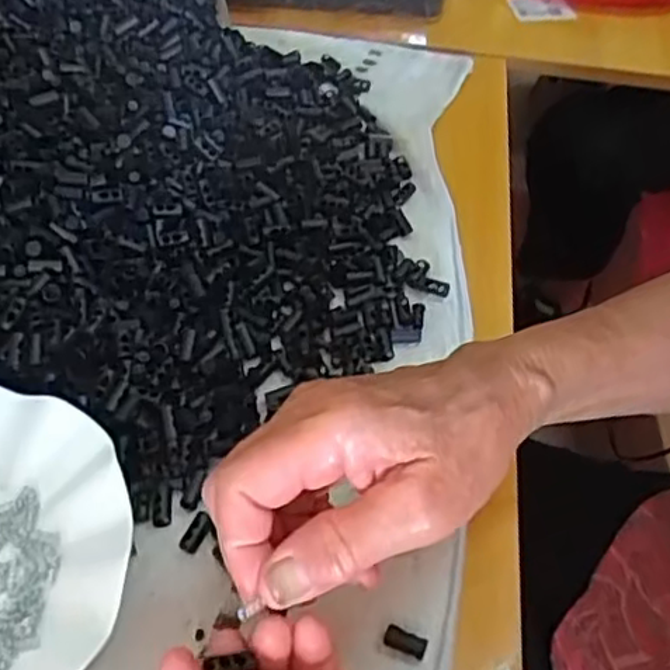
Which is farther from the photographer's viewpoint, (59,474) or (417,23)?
(417,23)

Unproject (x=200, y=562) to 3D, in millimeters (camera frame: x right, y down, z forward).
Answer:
(-61, 102, 374)

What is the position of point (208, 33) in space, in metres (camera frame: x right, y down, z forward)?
(-0.093, -0.223, 0.569)

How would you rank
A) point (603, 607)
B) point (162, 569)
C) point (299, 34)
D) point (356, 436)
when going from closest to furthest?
point (356, 436) < point (162, 569) < point (603, 607) < point (299, 34)

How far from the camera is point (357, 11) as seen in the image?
2.332 ft

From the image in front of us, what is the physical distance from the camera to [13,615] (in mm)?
351

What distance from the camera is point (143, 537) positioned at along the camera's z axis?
387 millimetres

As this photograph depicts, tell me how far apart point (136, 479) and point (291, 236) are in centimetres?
17.9

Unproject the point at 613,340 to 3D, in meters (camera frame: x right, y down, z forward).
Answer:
(0.123, 0.002, 0.355)

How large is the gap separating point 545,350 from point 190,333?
0.645 ft

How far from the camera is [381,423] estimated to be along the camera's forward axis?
28.2 centimetres

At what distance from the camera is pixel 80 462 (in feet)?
1.27

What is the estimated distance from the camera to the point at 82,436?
0.39m

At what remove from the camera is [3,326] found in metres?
0.42

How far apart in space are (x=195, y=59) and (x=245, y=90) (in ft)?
0.14

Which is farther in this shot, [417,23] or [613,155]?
[613,155]

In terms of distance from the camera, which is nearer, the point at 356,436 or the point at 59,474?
the point at 356,436

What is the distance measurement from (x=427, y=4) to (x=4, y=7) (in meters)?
0.37

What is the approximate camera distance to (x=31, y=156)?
458mm

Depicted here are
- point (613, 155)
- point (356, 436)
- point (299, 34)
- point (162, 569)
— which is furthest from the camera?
point (613, 155)

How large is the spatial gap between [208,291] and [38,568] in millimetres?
171

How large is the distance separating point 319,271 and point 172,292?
0.290 ft

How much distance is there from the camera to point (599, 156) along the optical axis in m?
0.82
